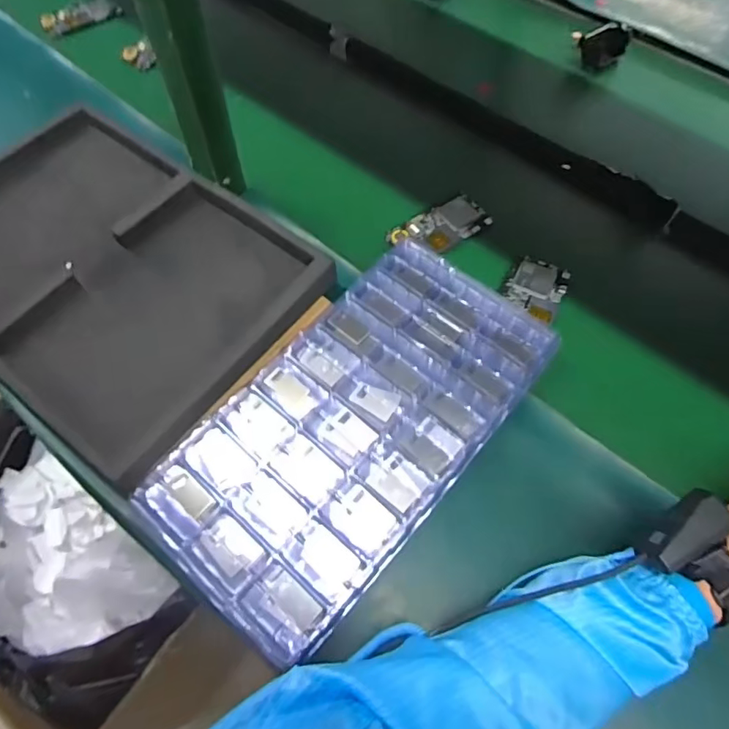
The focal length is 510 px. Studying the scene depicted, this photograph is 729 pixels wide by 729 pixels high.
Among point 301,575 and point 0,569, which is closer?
point 301,575

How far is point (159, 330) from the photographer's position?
1.750 feet

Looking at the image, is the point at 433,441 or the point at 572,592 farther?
the point at 433,441

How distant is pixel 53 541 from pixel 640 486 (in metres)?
0.770

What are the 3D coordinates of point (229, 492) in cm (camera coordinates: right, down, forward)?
(-12.1, 11.4, 46.0)

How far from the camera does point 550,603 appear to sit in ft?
1.244

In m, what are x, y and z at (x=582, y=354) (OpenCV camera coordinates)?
(0.237, -0.011, 0.557)

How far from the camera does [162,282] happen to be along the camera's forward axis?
55.1 cm

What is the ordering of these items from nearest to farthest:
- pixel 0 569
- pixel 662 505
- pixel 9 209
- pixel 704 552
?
pixel 704 552 → pixel 662 505 → pixel 9 209 → pixel 0 569

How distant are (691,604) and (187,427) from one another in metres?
0.436

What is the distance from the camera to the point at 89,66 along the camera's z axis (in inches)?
30.54

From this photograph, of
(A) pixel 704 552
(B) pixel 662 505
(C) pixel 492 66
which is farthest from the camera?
(C) pixel 492 66

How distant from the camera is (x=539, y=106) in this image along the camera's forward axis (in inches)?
33.08

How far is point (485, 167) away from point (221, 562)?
56.3 centimetres

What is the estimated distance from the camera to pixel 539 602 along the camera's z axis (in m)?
0.381

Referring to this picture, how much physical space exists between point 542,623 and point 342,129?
0.592 meters

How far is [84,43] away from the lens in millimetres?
809

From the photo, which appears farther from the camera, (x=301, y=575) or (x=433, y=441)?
(x=433, y=441)

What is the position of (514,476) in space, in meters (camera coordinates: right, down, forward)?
(0.150, 0.112, 0.512)

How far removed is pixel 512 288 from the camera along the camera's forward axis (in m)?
0.586

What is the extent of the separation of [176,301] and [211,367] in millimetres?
90

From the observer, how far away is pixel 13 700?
0.628 m

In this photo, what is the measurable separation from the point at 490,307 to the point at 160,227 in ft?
1.238
